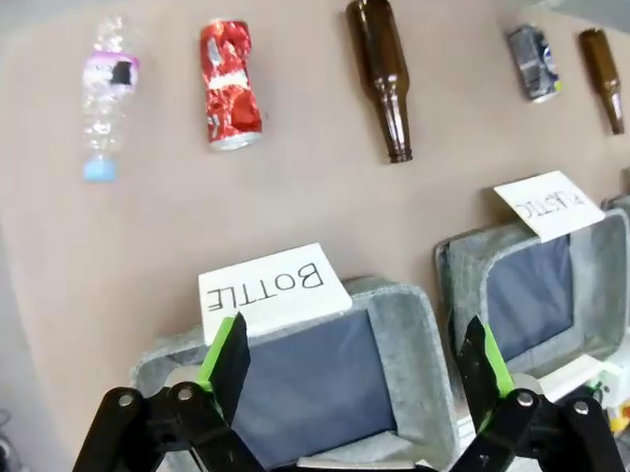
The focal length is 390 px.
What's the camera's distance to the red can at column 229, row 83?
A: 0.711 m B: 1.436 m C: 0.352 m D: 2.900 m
C
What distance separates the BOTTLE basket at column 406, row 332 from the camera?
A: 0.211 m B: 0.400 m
B
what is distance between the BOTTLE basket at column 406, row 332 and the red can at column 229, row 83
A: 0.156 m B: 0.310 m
B
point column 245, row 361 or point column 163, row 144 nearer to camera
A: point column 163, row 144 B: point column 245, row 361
B
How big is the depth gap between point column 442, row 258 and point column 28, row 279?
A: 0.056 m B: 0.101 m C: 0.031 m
B
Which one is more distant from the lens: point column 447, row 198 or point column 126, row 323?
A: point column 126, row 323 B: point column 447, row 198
B
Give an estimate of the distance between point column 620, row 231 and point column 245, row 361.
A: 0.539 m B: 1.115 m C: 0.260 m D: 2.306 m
A
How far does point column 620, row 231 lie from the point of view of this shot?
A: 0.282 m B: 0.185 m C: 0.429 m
C
